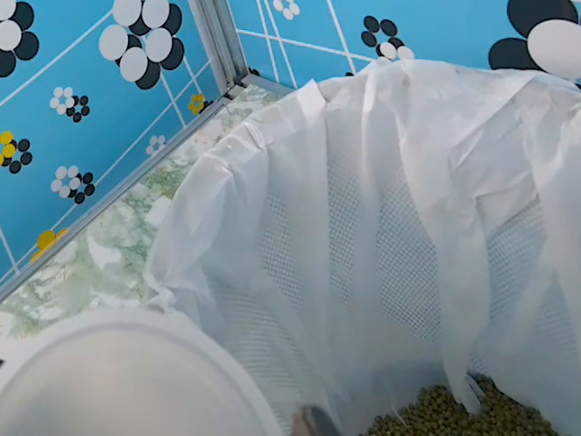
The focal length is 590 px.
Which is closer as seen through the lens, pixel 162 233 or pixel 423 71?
pixel 162 233

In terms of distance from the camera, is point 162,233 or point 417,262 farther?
point 417,262

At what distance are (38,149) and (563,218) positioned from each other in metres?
0.58

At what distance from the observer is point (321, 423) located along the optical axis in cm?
10.0

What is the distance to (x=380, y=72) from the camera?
37.0cm

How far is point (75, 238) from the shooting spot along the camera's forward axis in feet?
2.38

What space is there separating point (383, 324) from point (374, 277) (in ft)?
0.14

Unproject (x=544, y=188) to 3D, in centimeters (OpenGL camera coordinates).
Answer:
(12.4, 1.9, -36.3)

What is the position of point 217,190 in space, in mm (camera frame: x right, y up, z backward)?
(-41, 15, -343)

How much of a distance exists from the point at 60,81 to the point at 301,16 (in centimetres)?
31.6

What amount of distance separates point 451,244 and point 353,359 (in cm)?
12.1

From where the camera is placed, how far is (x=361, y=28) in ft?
2.33

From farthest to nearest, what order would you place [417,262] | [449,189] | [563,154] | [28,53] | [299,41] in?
[299,41], [28,53], [417,262], [449,189], [563,154]

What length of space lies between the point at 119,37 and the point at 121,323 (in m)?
0.73

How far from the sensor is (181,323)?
0.10 m

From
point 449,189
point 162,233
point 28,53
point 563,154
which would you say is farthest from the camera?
point 28,53

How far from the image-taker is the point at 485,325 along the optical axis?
1.555 feet

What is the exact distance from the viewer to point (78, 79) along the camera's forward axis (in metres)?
0.73

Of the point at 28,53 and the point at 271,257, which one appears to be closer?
the point at 271,257

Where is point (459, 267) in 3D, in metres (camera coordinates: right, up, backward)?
(0.101, -0.025, -0.444)

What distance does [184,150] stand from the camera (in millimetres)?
800

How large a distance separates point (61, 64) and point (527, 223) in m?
0.54

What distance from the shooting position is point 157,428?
0.09m
